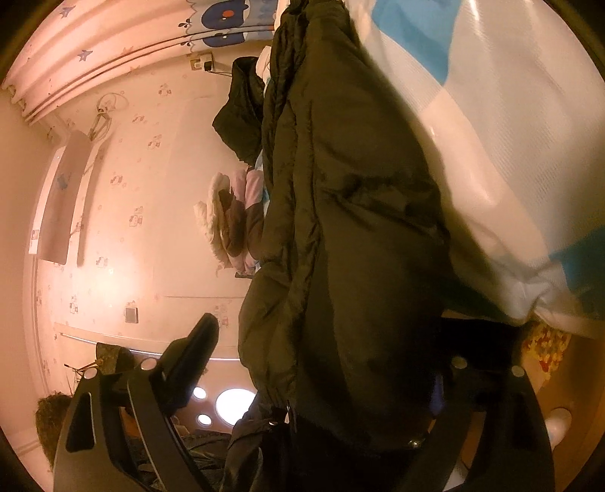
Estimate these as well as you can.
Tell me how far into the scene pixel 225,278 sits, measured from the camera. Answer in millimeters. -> 1047
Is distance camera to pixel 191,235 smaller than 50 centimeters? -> no
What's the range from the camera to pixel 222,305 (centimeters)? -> 102.8
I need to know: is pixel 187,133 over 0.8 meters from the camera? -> yes
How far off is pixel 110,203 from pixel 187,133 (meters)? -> 0.627
